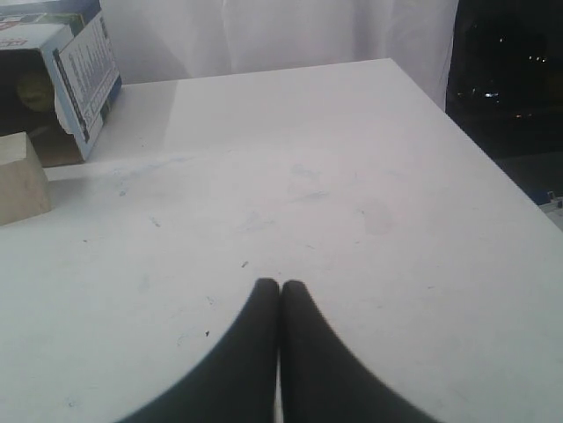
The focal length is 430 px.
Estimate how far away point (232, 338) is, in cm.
8.5
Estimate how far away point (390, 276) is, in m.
0.345
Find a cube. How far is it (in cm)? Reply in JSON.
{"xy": [19, 179], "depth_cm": 42.1}
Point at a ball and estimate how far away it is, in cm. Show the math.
Position in the image: (35, 88)
Endpoints: (32, 70), (38, 112)
Apparent size = √((38 − 32)² + (112 − 70)²) = 42 px
True size ≈ 4.5 cm
Distance from the camera = focal length × true size / apparent size = 430 × 4.5 / 42 = 46.1 cm
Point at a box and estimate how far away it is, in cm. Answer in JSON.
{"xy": [84, 62], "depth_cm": 54.7}
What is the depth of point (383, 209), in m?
0.414
